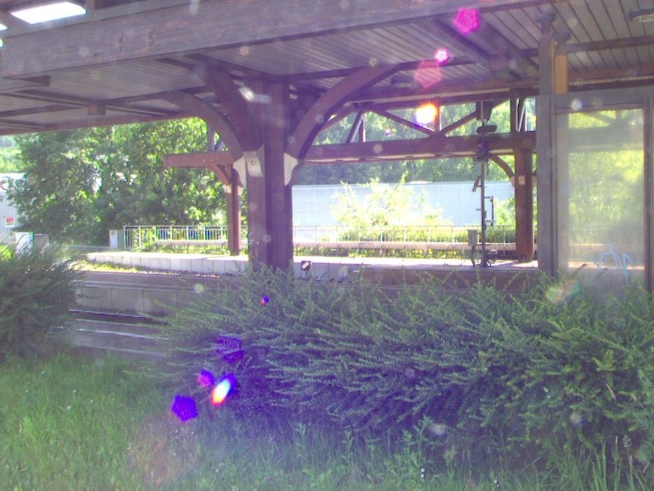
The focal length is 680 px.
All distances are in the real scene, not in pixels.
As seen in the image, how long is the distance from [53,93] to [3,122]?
2.81m

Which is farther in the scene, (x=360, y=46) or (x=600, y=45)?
(x=600, y=45)

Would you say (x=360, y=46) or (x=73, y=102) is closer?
(x=360, y=46)

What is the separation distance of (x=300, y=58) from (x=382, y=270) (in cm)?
1290

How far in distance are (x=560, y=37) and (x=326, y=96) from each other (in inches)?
96.2

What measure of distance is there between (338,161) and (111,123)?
13.1m

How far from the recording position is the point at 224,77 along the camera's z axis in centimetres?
642

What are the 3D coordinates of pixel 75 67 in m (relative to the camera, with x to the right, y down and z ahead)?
(-2.15, -1.46, 5.75)

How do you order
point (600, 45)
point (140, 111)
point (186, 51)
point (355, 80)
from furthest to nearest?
point (140, 111), point (355, 80), point (600, 45), point (186, 51)

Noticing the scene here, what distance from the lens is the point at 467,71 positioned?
22.4 feet

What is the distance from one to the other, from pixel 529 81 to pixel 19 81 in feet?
16.9

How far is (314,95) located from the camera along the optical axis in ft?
26.2

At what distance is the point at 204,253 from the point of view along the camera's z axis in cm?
2539

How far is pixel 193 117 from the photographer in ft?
30.6

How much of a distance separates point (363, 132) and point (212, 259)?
6452 millimetres

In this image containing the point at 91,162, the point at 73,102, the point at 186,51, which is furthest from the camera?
the point at 91,162

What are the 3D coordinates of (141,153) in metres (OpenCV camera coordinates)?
(-8.99, -4.26, 32.65)

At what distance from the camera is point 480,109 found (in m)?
17.6

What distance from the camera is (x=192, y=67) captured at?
19.9 feet

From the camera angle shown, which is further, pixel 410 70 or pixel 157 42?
pixel 410 70

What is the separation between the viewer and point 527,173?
19.1 meters

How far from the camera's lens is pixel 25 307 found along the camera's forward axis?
5.89 meters

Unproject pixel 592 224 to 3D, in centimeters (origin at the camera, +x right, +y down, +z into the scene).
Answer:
(175, -14, 450)
